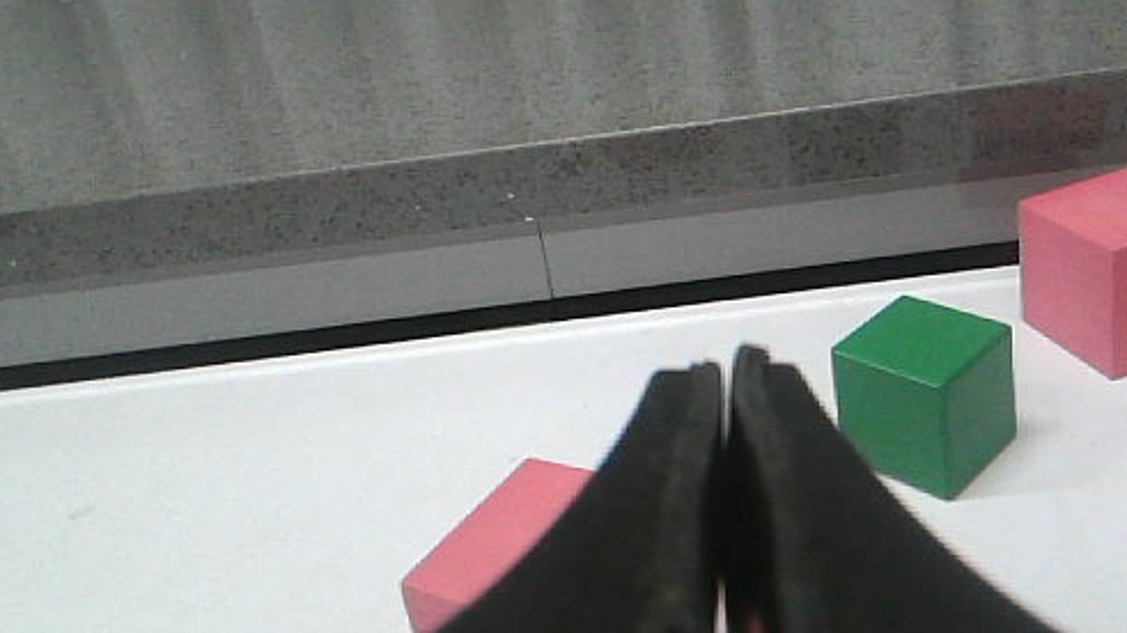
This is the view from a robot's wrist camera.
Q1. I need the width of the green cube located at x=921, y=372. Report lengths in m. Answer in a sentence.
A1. In reality, the green cube located at x=921, y=372 is 0.066m wide.

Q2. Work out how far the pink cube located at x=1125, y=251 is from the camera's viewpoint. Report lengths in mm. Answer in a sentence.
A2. From the lens, the pink cube located at x=1125, y=251 is about 442mm away.

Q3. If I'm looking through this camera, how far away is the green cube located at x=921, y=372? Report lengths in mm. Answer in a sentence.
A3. The green cube located at x=921, y=372 lies at roughly 398mm from the camera.

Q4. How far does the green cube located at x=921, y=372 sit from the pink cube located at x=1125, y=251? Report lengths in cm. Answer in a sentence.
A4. The distance of the pink cube located at x=1125, y=251 from the green cube located at x=921, y=372 is about 10.6cm.

